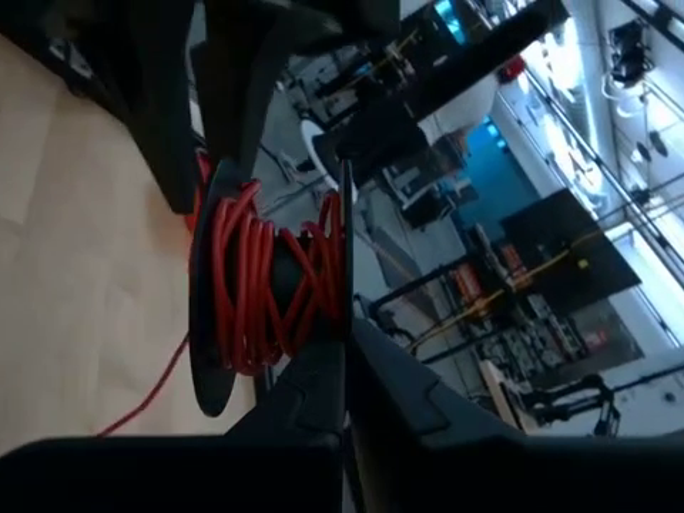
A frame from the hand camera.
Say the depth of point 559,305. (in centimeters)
244.2 centimeters
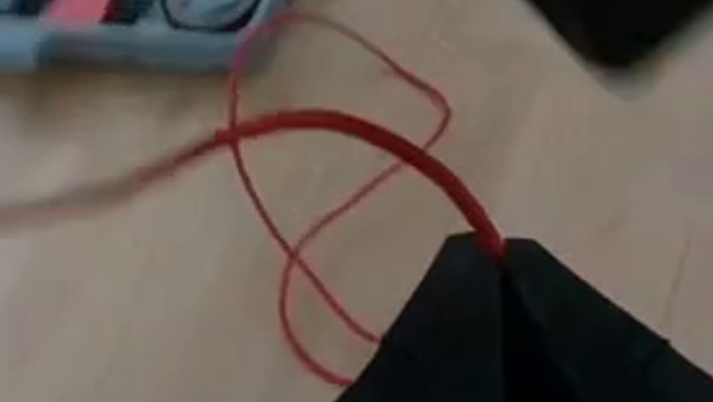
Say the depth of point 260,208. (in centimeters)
30.6 centimeters
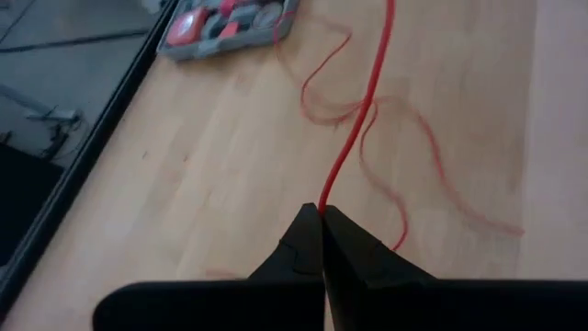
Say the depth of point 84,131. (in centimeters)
197.9 centimeters
